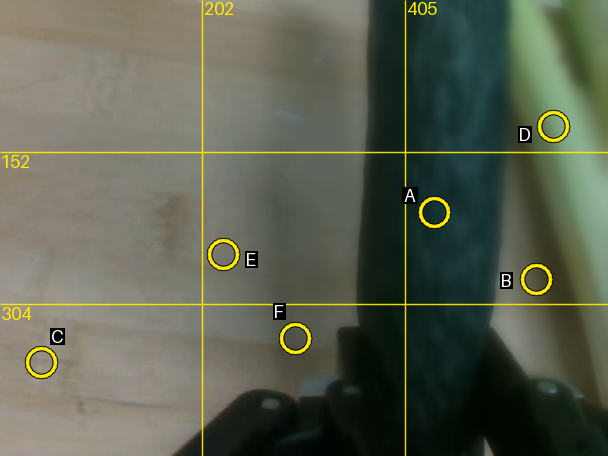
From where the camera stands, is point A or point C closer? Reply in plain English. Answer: Point A, I think.
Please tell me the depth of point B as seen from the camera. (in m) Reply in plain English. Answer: Approximately 0.258m.
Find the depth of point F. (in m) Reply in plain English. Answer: Its depth is about 0.243m.
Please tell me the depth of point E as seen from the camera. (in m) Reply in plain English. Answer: I'd estimate 0.249m.
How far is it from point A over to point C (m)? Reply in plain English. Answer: Roughly 0.149m.
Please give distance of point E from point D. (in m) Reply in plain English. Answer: I get 0.119m.
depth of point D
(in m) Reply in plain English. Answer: Approximately 0.239m.
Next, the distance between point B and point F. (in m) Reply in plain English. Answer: It comes to 0.089m.
